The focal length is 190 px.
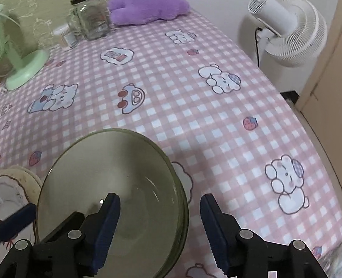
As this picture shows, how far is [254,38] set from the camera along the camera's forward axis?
69.3 centimetres

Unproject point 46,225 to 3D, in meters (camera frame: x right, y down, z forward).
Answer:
(-0.104, 0.071, 0.118)

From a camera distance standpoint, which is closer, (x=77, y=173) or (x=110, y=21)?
(x=77, y=173)

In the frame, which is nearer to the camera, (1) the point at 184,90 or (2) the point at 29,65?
(1) the point at 184,90

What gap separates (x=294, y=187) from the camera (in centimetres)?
20.3

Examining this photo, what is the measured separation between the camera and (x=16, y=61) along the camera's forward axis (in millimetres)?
379

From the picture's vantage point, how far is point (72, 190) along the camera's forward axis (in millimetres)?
144

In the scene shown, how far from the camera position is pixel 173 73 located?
32.6 cm

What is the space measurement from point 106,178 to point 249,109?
0.23 meters

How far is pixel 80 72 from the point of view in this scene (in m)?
0.36

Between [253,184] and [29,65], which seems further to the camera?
[29,65]

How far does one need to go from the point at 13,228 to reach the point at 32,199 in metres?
0.07

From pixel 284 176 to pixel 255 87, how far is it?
16.2 cm

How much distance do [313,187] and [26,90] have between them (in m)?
0.63

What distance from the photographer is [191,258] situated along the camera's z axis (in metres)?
0.17

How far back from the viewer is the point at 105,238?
0.08m

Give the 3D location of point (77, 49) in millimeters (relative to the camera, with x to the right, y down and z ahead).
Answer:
(-251, -251, 428)
